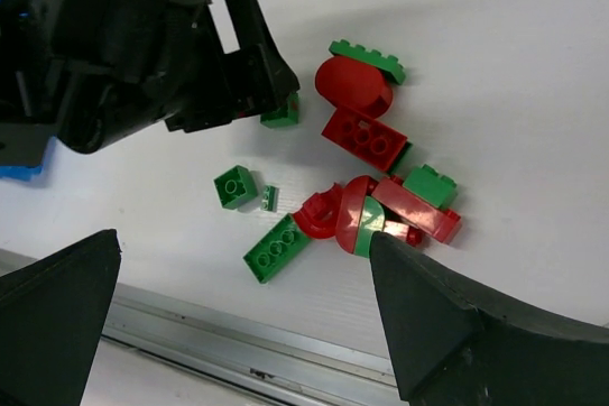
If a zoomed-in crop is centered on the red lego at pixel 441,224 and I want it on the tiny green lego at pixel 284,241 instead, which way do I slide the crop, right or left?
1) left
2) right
1) left

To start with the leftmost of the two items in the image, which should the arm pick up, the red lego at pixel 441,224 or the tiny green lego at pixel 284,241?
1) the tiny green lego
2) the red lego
1) the tiny green lego

